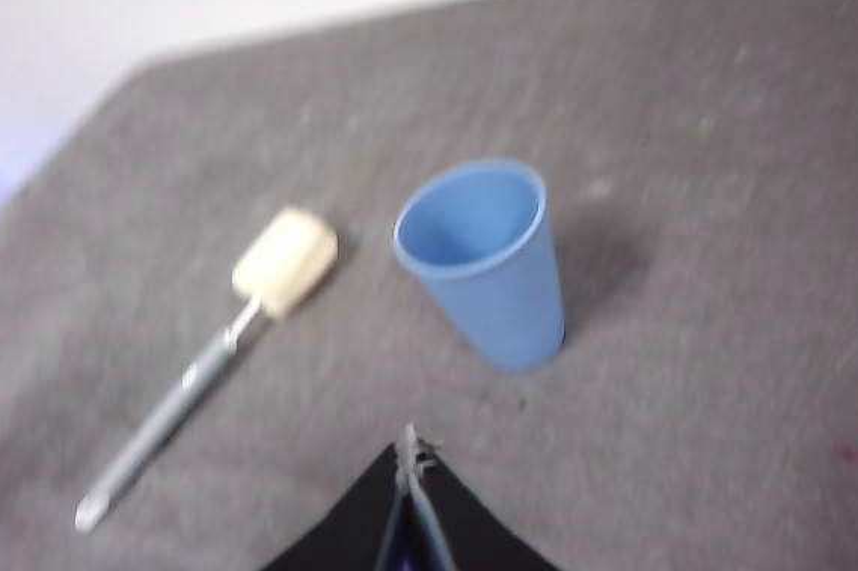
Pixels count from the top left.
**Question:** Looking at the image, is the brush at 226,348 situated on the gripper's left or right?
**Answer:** Easy: left.

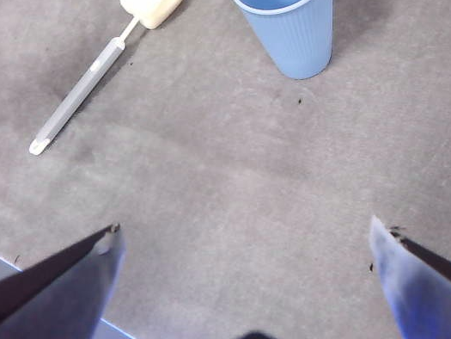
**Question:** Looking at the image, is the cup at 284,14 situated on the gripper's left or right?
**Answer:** Easy: right.

